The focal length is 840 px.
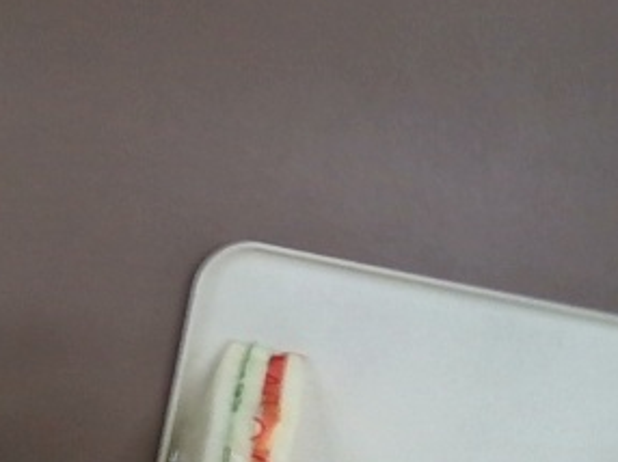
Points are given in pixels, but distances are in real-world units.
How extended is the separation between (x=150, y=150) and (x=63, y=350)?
0.13m

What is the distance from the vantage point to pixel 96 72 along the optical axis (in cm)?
49.8

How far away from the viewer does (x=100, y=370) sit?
49.8 cm

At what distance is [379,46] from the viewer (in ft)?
1.72

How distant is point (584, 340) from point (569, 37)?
18.1 cm

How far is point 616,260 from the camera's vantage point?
1.786 feet

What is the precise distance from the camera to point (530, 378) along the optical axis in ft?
1.75

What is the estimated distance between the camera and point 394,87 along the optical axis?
1.721ft

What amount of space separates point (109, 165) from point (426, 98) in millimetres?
193

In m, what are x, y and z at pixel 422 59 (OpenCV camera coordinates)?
(0.064, -0.099, 0.527)

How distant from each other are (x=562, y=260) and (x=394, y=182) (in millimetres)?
114

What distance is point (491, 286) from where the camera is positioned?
20.97 inches

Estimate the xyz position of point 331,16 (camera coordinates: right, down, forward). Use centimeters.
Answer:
(1.1, -12.5, 51.9)

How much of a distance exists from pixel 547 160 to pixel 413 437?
18.5 centimetres

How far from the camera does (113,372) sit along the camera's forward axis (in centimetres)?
49.9

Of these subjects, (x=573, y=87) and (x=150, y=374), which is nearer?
(x=150, y=374)

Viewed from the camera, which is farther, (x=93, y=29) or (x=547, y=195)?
(x=547, y=195)

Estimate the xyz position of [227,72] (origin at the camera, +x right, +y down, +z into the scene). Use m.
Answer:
(-0.050, -0.093, 0.510)

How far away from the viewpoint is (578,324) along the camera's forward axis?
53.9 cm

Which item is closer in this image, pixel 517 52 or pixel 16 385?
pixel 16 385

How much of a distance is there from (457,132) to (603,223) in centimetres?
10.6
